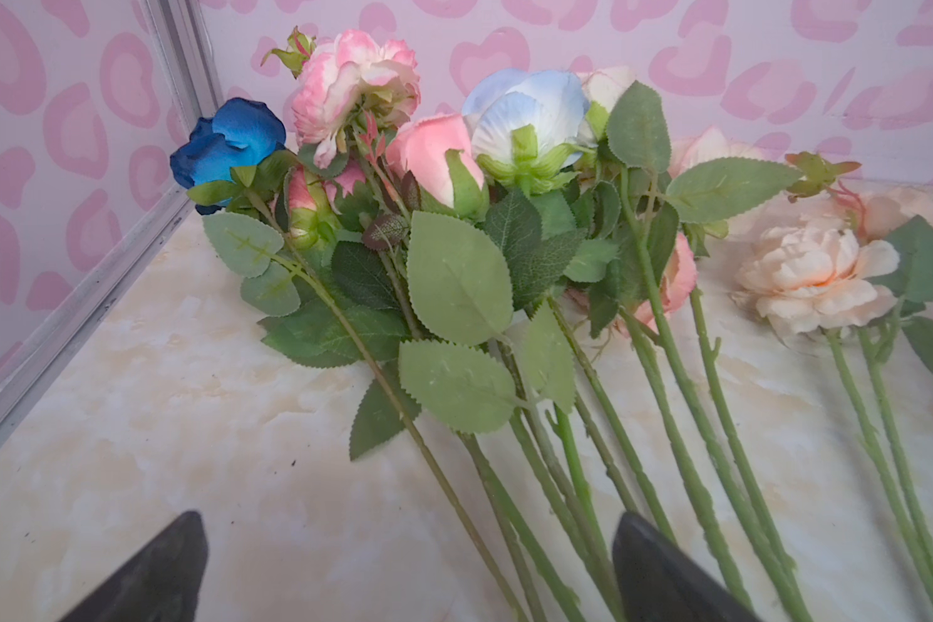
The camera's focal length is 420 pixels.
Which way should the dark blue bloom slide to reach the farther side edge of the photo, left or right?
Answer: right
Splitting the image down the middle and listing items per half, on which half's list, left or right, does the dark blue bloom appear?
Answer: left
